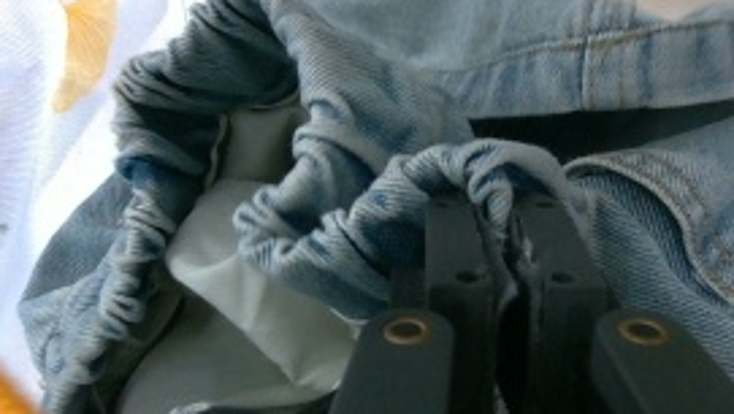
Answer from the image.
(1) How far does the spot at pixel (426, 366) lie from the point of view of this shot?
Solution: 62 millimeters.
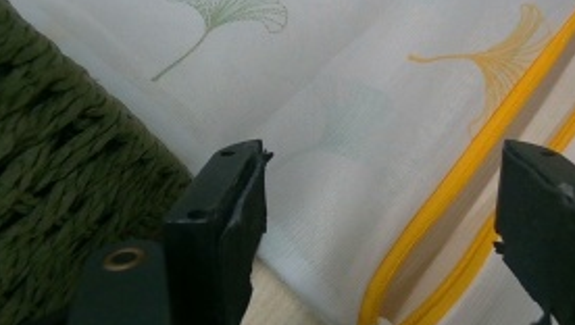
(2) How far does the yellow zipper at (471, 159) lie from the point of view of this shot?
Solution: 147 millimeters.
